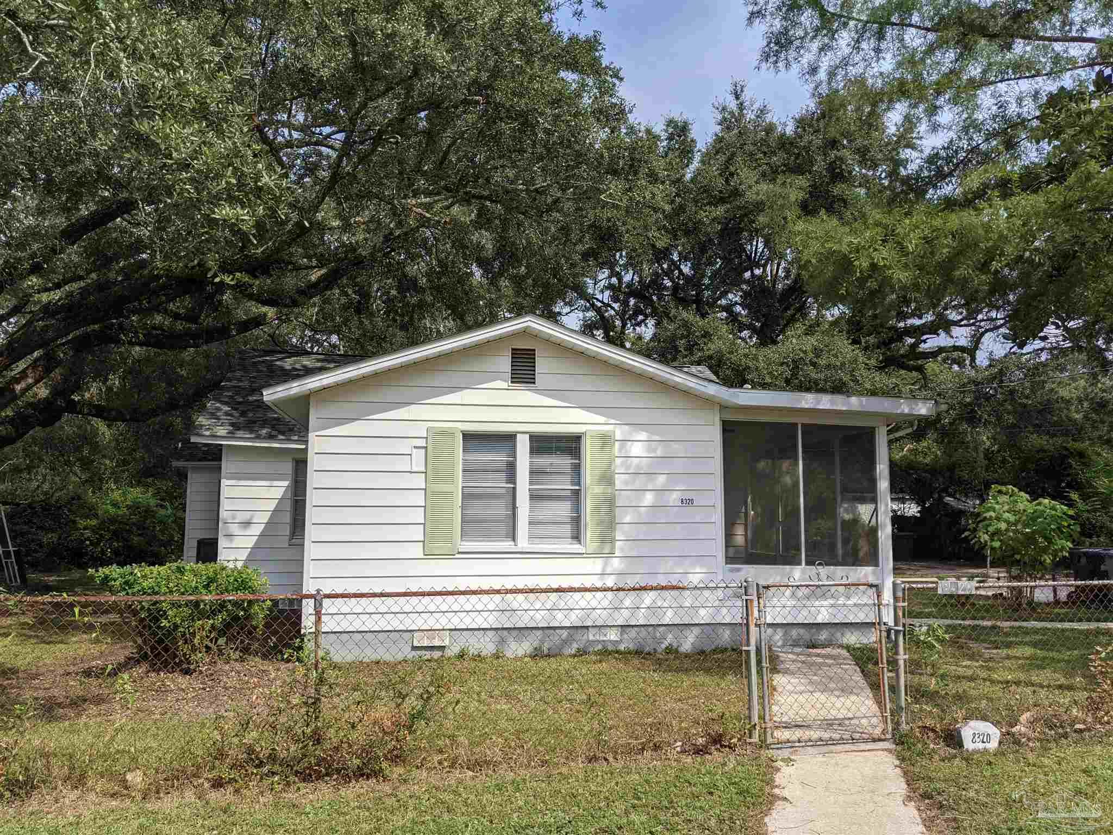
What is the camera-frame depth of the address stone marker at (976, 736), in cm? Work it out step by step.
Edges: (957, 735), (1000, 735)
Real size across the view ≈ 29.9 cm
Size in the image = 1000 - 957 = 43 px
Focal length ≈ 860 px
Depth = focal length × real size / size in the image = 860 × 29.9 / 43 = 598.0 cm
